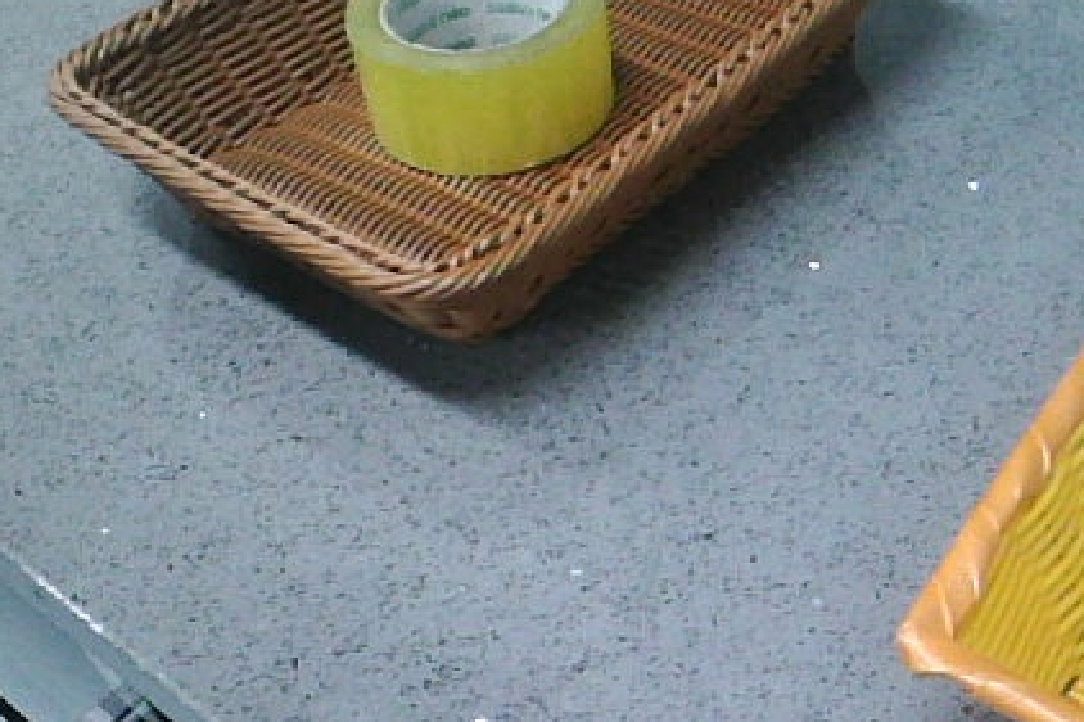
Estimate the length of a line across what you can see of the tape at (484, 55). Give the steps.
Physical span ≈ 10.6 cm
Edge pixels: (358, 71), (611, 45)
Span in pixels = √((611 − 358)² + (71 − 45)²) = 254 px
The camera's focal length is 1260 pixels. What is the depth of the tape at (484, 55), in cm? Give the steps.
Distance = focal length × physical span / span in pixels = 1260 × 10.6 / 254 = 52.6 cm
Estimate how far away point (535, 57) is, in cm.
50.8
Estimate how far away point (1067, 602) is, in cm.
36.1
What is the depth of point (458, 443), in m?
0.46
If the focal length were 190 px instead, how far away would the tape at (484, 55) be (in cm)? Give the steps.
Distance = focal length × physical span / span in pixels = 190 × 10.6 / 254 = 7.9 cm
